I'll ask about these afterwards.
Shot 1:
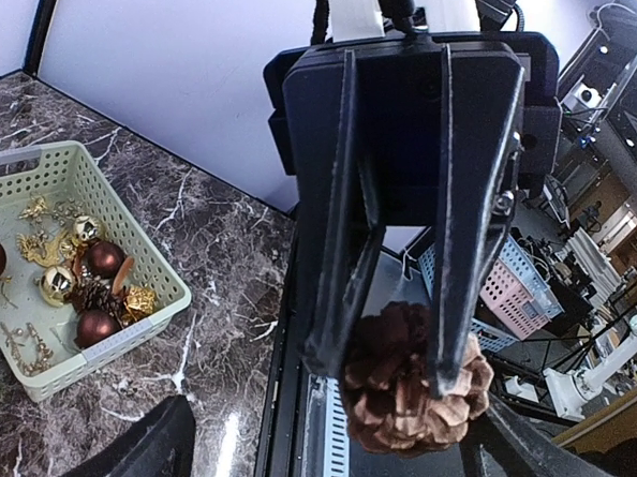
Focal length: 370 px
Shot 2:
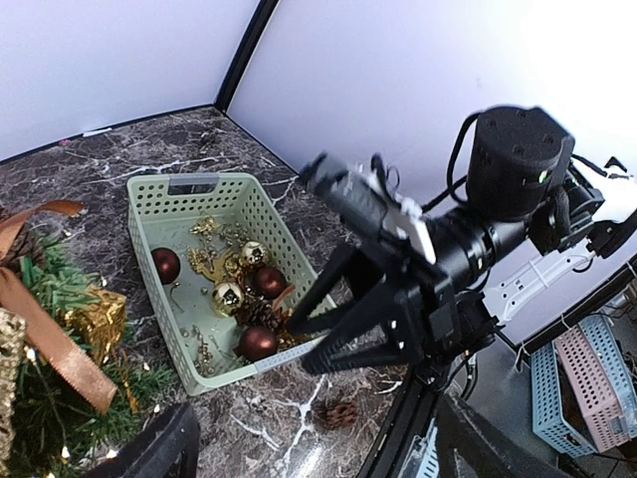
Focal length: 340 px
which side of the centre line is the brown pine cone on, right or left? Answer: left
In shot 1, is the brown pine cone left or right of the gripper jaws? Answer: right
